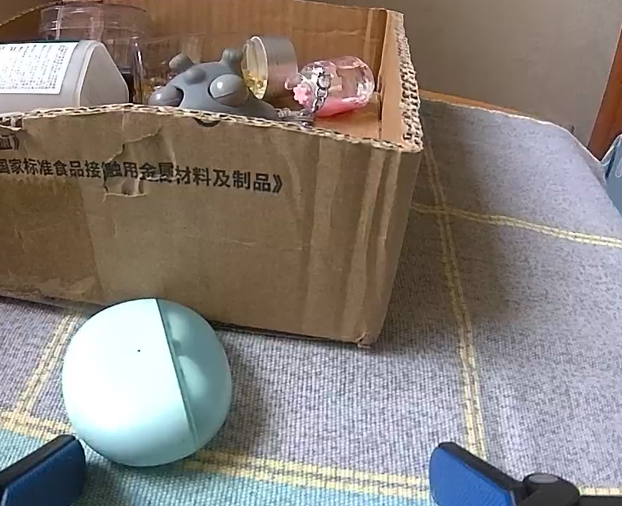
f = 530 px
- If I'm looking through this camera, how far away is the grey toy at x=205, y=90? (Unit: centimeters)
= 22.0
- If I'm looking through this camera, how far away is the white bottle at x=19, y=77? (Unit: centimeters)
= 19.0
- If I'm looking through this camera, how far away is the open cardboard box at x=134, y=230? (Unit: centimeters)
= 15.6
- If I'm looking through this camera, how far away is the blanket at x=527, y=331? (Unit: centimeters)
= 19.9
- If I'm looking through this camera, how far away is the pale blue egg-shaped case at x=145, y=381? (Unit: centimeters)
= 13.4
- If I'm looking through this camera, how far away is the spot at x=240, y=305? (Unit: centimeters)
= 17.1
